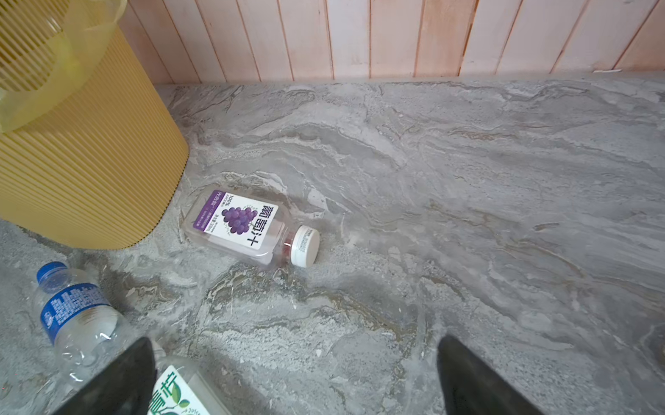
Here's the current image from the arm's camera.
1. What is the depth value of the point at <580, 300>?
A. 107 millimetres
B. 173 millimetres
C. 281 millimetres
C. 281 millimetres
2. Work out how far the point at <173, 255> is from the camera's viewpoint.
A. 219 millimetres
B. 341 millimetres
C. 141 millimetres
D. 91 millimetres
B. 341 millimetres
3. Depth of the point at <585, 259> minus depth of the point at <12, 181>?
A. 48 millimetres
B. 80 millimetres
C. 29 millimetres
B. 80 millimetres
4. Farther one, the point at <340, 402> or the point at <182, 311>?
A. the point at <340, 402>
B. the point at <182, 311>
B. the point at <182, 311>
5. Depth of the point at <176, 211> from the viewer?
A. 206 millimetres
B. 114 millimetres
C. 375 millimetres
C. 375 millimetres
